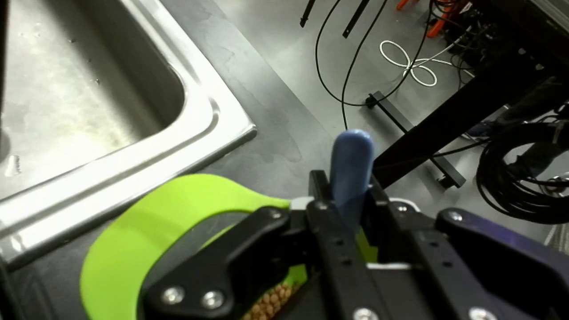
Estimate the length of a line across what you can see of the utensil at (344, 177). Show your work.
Actual span ≈ 1.8 cm
Edge pixels: (329, 175), (369, 182)
Span in pixels = √((369 - 329)² + (182 - 175)²) = 41 px
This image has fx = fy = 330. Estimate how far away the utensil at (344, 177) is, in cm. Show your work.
Distance = focal length · actual span / span in pixels = 330 · 1.8 / 41 = 14.5 cm
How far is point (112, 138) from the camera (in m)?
0.380
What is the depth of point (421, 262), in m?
0.089
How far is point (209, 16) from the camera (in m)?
0.351
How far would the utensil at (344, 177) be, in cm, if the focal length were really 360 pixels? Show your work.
Distance = focal length · actual span / span in pixels = 360 · 1.8 / 41 = 15.8 cm
